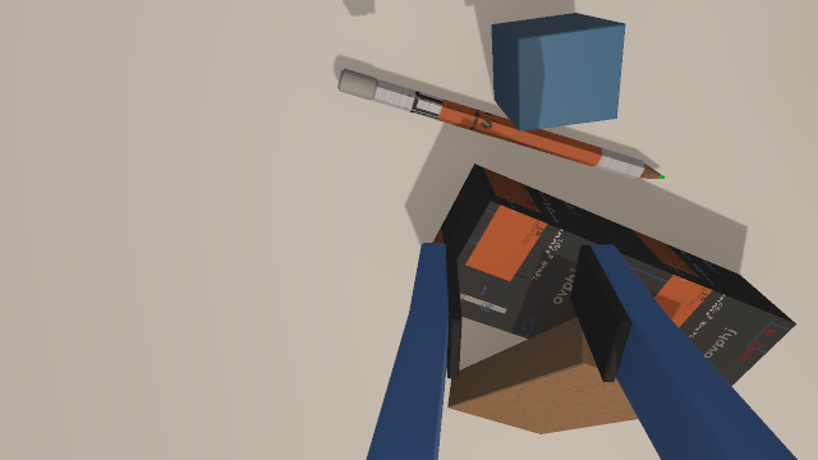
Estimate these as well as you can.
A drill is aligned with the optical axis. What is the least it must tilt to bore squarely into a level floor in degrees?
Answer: 29°
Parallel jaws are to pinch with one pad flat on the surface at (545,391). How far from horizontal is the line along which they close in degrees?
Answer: 59°
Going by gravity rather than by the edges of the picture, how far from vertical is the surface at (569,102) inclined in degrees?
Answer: 90°
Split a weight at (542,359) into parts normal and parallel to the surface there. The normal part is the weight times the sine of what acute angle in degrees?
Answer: 0°
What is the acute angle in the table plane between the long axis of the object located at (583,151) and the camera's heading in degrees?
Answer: 70°
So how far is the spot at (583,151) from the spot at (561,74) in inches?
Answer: 2.1 inches
